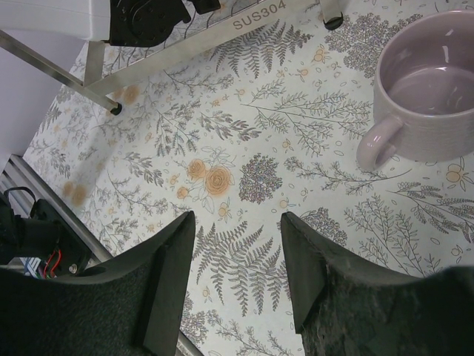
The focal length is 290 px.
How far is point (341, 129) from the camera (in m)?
0.32
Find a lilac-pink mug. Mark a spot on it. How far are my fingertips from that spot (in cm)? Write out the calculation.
Where the fingertips would meet: pixel (238, 217), depth: about 14.9 cm
Lilac-pink mug: pixel (424, 85), depth: about 29.1 cm
Ahead = object depth - fingertip depth = 29.1 - 14.9 = 14.2 cm
Right of the fingertips: about 18.8 cm
Down from the fingertips: about -11.6 cm
Straight-line distance = sqrt(ahead^2 + right^2 + down^2) = sqrt(14.2^2 + 18.8^2 + (-11.6)^2) = 26.3 cm
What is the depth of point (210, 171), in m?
0.39
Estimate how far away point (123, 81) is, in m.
0.44
